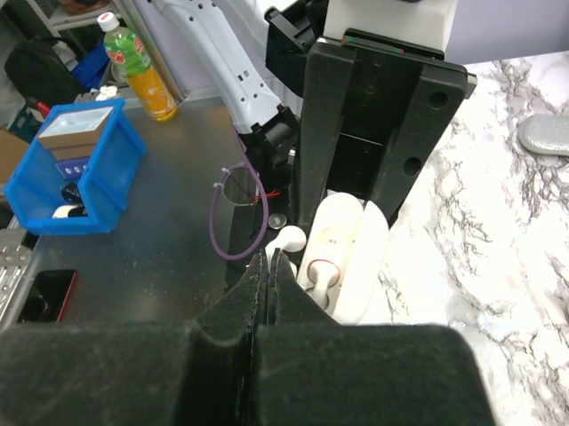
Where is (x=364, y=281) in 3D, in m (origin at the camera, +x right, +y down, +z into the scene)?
(0.035, 0.030, 0.157)

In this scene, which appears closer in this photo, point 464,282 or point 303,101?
point 303,101

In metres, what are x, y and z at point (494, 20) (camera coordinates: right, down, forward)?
(0.393, -0.368, 0.652)

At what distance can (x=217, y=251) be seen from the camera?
55.0 cm

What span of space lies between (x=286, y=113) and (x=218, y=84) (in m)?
0.10

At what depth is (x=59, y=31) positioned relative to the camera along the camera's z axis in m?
2.13

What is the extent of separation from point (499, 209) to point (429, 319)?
0.20 metres

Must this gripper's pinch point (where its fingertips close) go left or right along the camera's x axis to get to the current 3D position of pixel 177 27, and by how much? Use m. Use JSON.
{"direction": "left", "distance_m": 0.127}

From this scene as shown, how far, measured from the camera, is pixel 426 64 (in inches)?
6.21

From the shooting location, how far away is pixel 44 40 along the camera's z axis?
1979mm

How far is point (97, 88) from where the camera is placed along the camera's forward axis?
2.00 m

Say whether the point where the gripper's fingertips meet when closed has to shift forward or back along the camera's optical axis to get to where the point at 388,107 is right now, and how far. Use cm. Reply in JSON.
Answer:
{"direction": "forward", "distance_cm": 3.1}

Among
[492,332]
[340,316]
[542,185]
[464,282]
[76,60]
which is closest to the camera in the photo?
[340,316]

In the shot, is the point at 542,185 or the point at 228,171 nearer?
the point at 542,185

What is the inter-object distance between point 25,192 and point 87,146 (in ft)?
0.42

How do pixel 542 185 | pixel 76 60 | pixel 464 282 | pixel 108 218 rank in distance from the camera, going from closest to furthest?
pixel 464 282, pixel 542 185, pixel 108 218, pixel 76 60

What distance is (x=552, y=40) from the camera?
67.8cm

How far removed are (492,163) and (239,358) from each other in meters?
0.61

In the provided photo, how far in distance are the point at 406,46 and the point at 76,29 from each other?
8.838ft

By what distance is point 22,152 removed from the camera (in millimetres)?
1813

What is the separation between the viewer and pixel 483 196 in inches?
20.76

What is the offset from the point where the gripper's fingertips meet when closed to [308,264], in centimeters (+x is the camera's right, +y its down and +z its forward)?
(1.7, 0.6, 2.7)

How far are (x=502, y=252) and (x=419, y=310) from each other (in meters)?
0.14

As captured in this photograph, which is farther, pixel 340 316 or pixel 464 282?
pixel 464 282

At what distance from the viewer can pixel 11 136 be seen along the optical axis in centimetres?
176.6

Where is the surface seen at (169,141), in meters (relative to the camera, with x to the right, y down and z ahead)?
(-0.245, -0.153, 0.727)

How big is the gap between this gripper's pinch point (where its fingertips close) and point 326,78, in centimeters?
8.8
